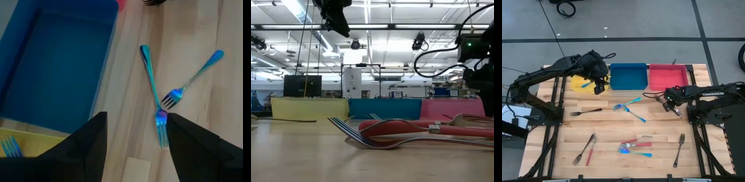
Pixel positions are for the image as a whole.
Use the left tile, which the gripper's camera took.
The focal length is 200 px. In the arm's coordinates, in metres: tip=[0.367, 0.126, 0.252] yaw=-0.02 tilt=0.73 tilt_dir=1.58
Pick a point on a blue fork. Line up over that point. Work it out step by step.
Blue fork: pixel (12, 145)
Where the gripper would land: (134, 155)
Offset right in the picture ≈ -0.211 m
Offset up in the picture ≈ 0.014 m
Picture right, in the arm's axes = (cos(yaw), sin(yaw)) = (cos(-0.02), sin(-0.02)) = (1.000, -0.020)
Picture up, in the arm's axes = (-sin(yaw), cos(yaw)) = (0.020, 1.000)
Move = offset right × picture right + offset up × picture up = -0.211 × (1.000, -0.020) + 0.014 × (0.020, 1.000) = (-0.211, 0.018) m
New position = tip + move = (0.367, 0.126) + (-0.211, 0.018) = (0.156, 0.144) m
Length of the move = √((-0.211)² + 0.018²) = 0.212 m
Already lined up (within 0.02 m)? 0.212 ≥ 0.02, so no
